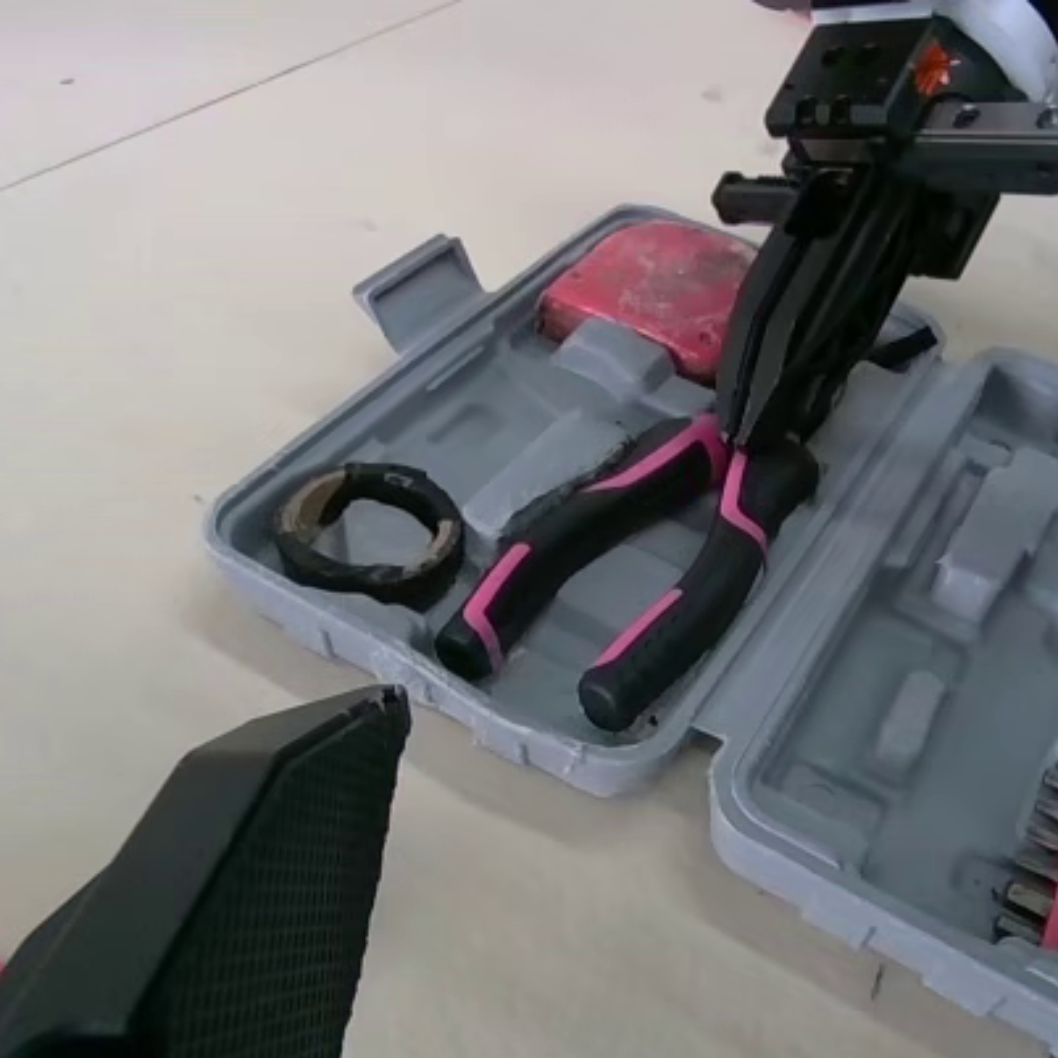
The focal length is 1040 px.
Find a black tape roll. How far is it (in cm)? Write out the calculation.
Position in the image: (419, 580)
Opposite edges: (280, 509), (463, 549)
Apparent span = sqrt((463 - 280)^2 + (549 - 509)^2) = 187 px
True span ≈ 4.4 cm
Depth = focal length * true span / apparent span = 1040 * 4.4 / 187 = 24.5 cm
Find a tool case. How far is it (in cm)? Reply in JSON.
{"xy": [898, 685], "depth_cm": 23.5}
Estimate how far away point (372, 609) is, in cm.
22.2
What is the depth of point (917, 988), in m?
0.20
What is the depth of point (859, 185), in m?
0.24
